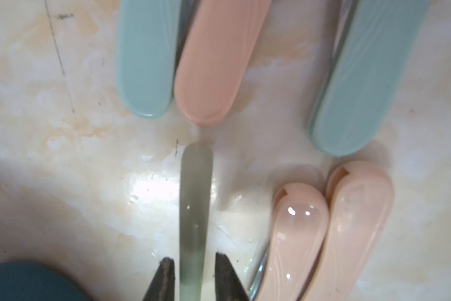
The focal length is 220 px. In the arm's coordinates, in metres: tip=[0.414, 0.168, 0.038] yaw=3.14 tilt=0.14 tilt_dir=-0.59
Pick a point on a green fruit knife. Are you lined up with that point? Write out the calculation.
Green fruit knife: pixel (195, 207)
Going straight down, the gripper lands at: (200, 247)
Error right in the picture: about -0.002 m
Error up in the picture: about 0.020 m
Picture right, in the arm's axes = (cos(yaw), sin(yaw)) = (cos(3.14), sin(3.14)) = (-1.000, 0.002)
Picture up, in the arm's axes = (-sin(yaw), cos(yaw)) = (-0.002, -1.000)
Move = error right * picture right + error up * picture up = -0.002 * (-1.000, 0.002) + 0.020 * (-0.002, -1.000) = (0.002, -0.020) m
New position = tip + move = (0.414, 0.168) + (0.002, -0.020) = (0.416, 0.148) m
Length of the move = sqrt(0.002^2 + (-0.020)^2) = 0.02010 m
Lined up (within 0.02 m)? 0.02010 >= 0.02, so no
